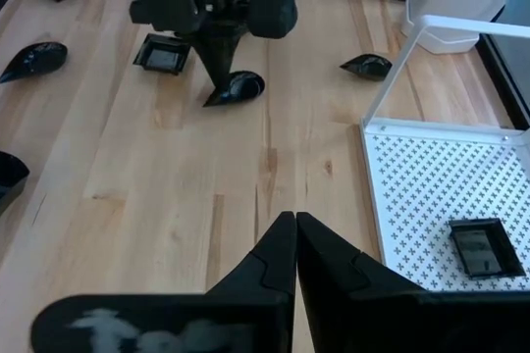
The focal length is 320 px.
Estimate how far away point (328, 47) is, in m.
0.482
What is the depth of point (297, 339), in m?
0.274
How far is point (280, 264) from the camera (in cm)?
6.9
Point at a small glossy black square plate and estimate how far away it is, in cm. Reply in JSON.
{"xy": [480, 236], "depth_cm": 33.8}
